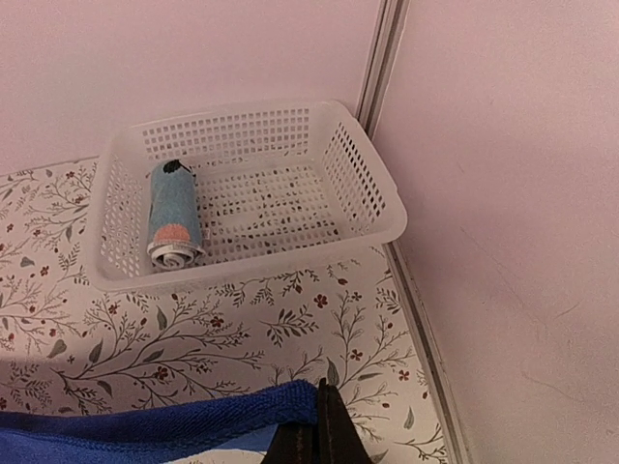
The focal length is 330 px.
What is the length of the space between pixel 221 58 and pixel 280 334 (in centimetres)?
38.9

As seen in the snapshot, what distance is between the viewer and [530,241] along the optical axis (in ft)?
0.817

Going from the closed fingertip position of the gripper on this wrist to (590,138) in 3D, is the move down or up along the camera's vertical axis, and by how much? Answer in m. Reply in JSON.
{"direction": "up", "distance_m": 0.119}

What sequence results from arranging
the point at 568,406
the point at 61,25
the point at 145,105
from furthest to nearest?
1. the point at 145,105
2. the point at 61,25
3. the point at 568,406

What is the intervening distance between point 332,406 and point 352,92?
52.6cm

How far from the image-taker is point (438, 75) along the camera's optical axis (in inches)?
13.89

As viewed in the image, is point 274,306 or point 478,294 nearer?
point 478,294

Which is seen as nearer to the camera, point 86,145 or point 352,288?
point 352,288

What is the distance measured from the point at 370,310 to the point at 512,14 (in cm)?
36.1

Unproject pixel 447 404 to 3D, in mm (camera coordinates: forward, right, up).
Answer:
(343, 168, -216)

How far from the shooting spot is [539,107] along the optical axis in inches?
8.59

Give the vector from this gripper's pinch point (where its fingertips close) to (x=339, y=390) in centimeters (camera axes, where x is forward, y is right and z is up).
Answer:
(24.0, 3.0, -12.4)

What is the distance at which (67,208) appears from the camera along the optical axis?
1.413ft

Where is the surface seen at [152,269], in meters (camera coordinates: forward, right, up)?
(0.388, -0.204, -0.051)

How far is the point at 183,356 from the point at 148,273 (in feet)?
0.384

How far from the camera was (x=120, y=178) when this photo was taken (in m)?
0.383

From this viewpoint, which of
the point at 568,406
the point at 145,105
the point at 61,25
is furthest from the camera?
the point at 145,105

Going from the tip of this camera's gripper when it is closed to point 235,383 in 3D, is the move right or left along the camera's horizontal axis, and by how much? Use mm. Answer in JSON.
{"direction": "left", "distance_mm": 84}

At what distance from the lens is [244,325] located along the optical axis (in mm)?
366

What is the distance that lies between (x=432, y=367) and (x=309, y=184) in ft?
1.035

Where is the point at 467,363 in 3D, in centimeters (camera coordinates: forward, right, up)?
(34.5, 18.9, -16.2)

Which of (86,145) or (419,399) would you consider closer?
(419,399)

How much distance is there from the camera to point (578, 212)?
0.638ft

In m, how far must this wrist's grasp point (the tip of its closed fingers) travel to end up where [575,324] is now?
0.236

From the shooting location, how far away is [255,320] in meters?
0.371

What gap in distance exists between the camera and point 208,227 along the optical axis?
435mm

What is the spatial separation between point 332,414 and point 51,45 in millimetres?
554
